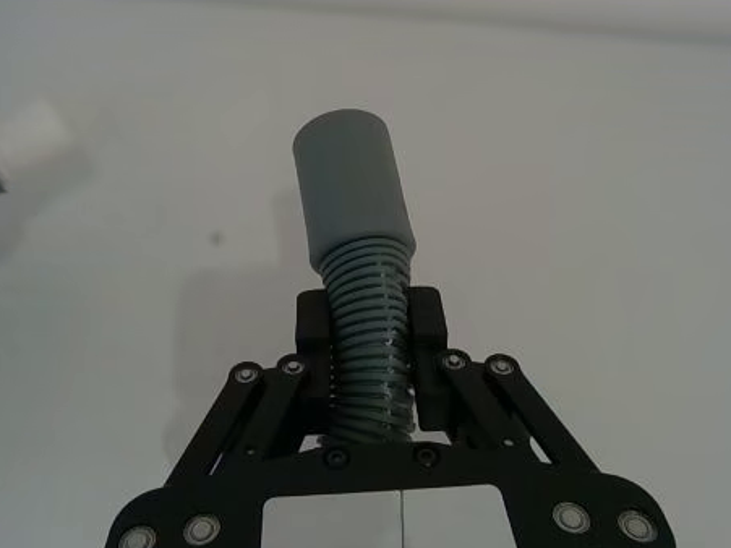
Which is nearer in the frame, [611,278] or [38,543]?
[38,543]

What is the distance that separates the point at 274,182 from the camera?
8.84 inches

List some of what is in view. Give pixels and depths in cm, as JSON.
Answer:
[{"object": "wider socket cuff", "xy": [350, 187], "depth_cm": 17.0}]

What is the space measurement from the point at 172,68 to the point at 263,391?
0.16 meters

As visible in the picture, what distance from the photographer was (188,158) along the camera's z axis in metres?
0.23

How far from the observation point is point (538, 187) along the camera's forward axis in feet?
0.74

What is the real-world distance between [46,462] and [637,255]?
0.19m

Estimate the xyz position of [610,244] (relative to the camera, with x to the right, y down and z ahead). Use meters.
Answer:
(0.082, -0.010, 0.216)

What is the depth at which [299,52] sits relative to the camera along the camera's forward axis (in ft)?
0.83

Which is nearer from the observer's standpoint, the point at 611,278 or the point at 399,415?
the point at 399,415

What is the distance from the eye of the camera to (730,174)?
23.0 centimetres

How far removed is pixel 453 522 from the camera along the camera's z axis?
10.7cm

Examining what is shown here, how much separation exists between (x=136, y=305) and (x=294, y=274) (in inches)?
2.01

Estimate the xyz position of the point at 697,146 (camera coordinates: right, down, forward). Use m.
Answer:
(0.123, -0.047, 0.236)

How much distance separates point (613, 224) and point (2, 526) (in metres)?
0.21

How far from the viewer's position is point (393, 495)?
0.11 meters

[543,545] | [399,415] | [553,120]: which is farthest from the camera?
[553,120]

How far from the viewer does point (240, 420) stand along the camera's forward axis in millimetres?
142
